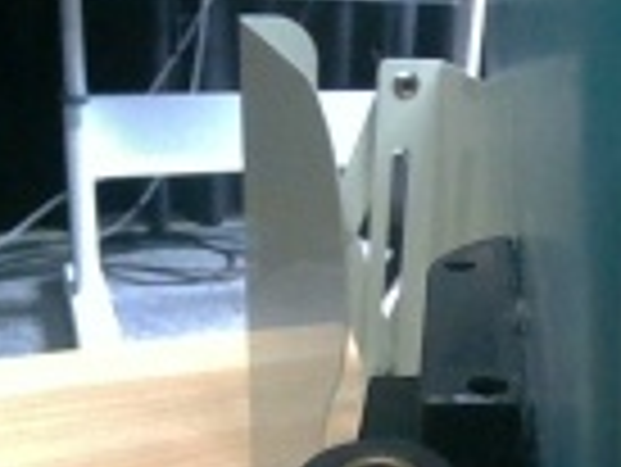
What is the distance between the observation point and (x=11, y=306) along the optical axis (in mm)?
1926

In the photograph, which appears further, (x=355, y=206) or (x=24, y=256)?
(x=24, y=256)

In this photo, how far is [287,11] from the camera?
199.0cm

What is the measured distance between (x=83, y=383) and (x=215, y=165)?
151.5 centimetres

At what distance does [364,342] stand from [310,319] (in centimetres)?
10.8

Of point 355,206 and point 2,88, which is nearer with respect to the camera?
point 355,206

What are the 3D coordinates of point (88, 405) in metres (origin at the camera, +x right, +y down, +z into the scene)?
(-0.090, 0.072, 0.424)

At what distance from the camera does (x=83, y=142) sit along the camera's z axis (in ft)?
6.05

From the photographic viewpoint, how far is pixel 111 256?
2.15 m

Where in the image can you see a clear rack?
(387, 233)

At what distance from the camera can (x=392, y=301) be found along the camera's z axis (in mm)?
380

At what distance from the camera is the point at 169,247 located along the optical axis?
218.8 cm

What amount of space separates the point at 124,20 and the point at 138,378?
157.7cm

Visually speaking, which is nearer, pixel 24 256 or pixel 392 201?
pixel 392 201

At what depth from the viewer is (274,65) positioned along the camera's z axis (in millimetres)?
273

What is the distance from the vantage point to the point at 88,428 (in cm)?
40.9

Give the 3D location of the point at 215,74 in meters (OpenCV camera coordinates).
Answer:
(-0.178, -0.311, 2.028)

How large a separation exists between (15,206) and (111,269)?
228 mm
